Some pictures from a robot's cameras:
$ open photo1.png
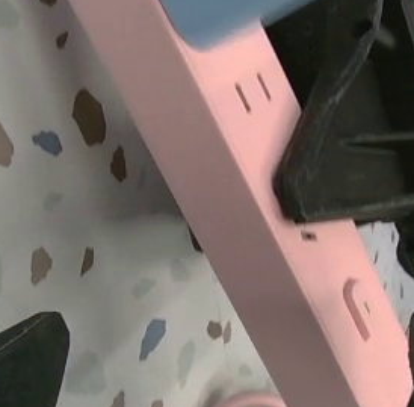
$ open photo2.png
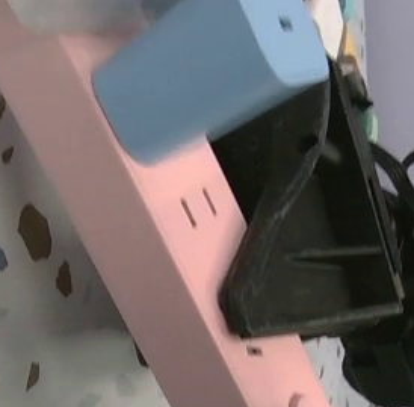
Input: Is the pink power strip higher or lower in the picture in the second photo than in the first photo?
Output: lower
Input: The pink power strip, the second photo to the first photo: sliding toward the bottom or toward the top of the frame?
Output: toward the top
